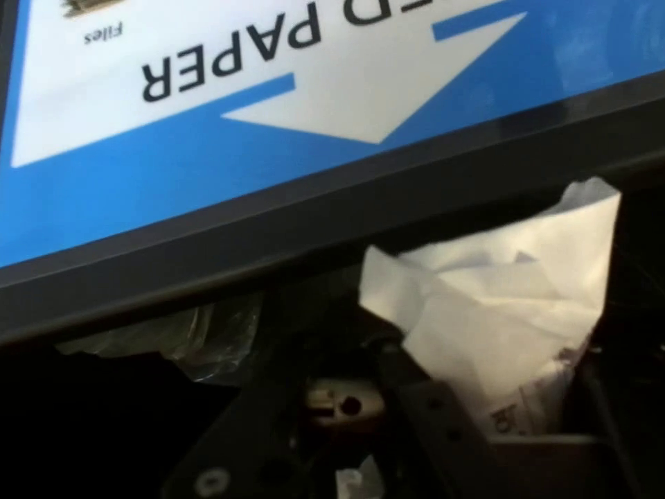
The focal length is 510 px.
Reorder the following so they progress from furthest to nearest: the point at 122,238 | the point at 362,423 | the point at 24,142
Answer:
the point at 24,142 > the point at 122,238 > the point at 362,423

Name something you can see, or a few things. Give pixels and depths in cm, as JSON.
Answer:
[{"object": "crumpled white paper", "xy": [493, 298], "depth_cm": 11.7}]

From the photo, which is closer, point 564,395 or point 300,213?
point 564,395

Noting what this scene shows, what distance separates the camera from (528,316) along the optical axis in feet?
0.384

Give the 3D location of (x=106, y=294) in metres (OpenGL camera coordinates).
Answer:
(-0.070, -0.014, -0.164)

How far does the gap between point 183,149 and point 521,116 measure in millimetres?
105

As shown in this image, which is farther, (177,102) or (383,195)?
(177,102)

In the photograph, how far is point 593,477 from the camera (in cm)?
8.3

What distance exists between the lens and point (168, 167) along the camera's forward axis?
17.0 centimetres

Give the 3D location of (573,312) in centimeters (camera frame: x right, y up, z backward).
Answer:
(5.8, -1.5, -11.7)

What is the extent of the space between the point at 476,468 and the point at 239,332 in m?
0.279

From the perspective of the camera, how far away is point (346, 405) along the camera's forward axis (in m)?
0.116

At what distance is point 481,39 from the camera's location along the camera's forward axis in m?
0.145

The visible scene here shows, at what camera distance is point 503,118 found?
0.135 meters

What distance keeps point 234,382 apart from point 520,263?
293 mm

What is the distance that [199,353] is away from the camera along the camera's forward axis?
32.7 centimetres

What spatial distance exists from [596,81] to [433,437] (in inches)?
4.04

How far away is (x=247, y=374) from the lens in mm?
374
